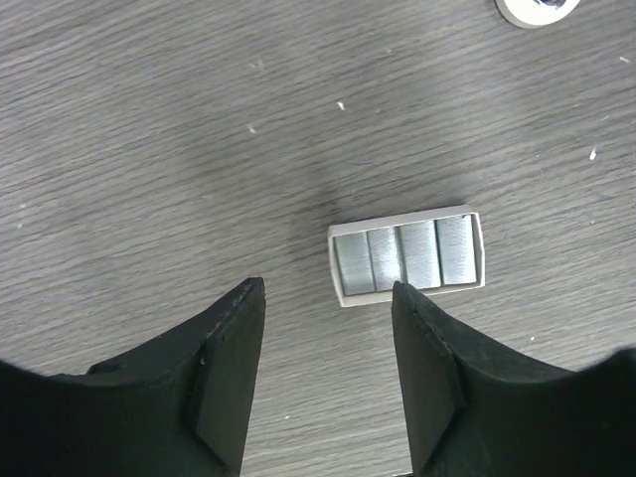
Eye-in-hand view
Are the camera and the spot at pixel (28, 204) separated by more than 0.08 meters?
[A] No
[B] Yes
B
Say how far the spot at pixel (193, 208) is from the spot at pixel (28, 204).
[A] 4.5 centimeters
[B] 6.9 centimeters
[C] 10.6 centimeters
B
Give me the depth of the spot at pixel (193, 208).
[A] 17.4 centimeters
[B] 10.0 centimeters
A
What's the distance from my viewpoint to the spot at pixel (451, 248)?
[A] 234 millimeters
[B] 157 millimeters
B
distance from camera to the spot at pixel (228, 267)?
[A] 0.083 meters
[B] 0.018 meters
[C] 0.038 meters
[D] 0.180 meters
D
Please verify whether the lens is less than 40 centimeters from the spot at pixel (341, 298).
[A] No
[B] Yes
B
